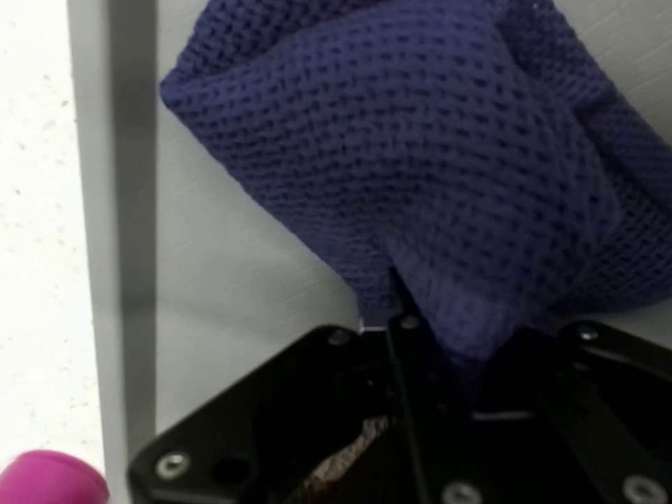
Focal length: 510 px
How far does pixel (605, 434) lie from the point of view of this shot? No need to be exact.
roughly 8 centimeters

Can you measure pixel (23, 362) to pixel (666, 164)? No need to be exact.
roughly 27 centimeters

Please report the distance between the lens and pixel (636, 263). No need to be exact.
roughly 15 centimeters

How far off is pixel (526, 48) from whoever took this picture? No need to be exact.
roughly 13 centimeters

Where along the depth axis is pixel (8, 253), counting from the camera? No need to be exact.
roughly 21 centimeters

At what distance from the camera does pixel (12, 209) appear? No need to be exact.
roughly 20 centimeters

